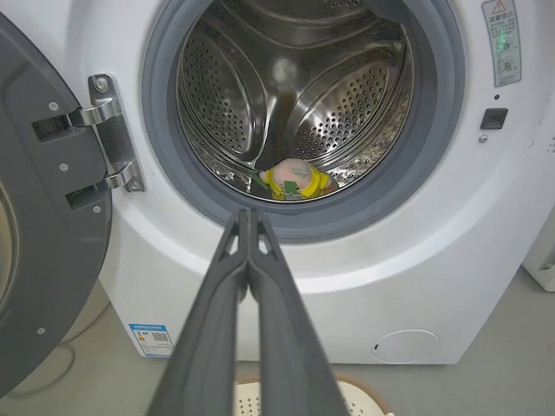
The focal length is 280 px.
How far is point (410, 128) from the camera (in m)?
0.34
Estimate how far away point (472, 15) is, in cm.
24.3
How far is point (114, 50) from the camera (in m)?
0.29
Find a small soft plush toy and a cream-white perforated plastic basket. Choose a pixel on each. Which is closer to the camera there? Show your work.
Small soft plush toy: at (293, 179), depth ≈ 51.3 cm
Cream-white perforated plastic basket: at (365, 402), depth ≈ 38.1 cm
Comparison: 38.1 < 51.3
Closer to the camera: cream-white perforated plastic basket
